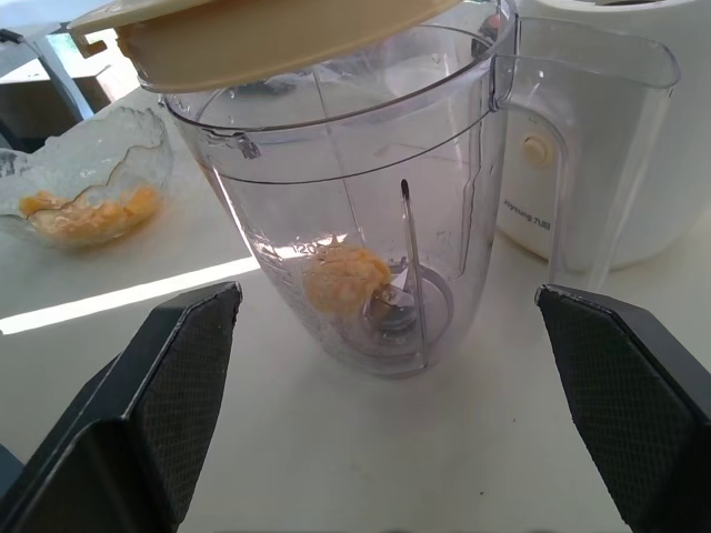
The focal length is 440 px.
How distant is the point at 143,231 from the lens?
40.8cm

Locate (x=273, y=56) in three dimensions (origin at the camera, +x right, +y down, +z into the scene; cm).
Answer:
(-1.7, -4.5, 9.2)

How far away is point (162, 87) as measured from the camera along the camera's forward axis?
109 mm

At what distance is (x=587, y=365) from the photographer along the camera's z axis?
8.0 cm

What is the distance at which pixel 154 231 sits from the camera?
40.5 centimetres

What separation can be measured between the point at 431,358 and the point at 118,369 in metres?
0.21

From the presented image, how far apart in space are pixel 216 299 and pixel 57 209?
0.39 meters

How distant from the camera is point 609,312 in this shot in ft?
0.25

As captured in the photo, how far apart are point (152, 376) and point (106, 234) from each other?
39.3 cm

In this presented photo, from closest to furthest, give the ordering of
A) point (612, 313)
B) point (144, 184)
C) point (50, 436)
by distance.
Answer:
point (50, 436)
point (612, 313)
point (144, 184)

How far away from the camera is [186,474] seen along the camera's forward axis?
0.07 metres

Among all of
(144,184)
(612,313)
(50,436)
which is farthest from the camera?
(144,184)

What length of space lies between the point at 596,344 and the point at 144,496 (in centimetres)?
7.6

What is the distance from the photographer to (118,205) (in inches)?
15.50

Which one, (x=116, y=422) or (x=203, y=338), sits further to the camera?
(x=203, y=338)

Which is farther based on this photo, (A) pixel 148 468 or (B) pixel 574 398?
(B) pixel 574 398

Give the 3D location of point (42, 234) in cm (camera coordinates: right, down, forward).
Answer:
(-28.3, -3.0, 39.4)

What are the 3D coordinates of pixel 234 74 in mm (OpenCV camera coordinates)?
(-26, -43, 97)

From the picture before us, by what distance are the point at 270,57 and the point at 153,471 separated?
3.17 inches

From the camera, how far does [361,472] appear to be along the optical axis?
0.724 ft

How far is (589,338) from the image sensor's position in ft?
0.26

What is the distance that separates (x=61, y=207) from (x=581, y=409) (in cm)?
43.5

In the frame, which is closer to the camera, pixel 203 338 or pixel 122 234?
pixel 203 338
